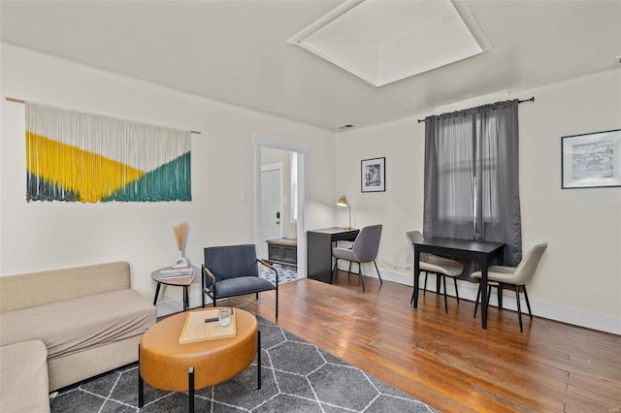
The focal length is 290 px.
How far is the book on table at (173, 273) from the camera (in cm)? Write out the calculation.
Edges: (158, 275), (193, 272)
Actual size ≈ 35.0 cm
Size in the image = √((193 − 158)² + (275 − 272)²) = 35 px
Distance from the camera = focal length × actual size ÷ size in the image = 290 × 35.0 ÷ 35 = 290.0 cm
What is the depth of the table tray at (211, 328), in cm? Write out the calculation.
Edges: (181, 330), (236, 322)
Actual size ≈ 35.8 cm
Size in the image = √((236 − 181)² + (330 − 322)²) = 56 px
Distance from the camera = focal length × actual size ÷ size in the image = 290 × 35.8 ÷ 56 = 185.4 cm
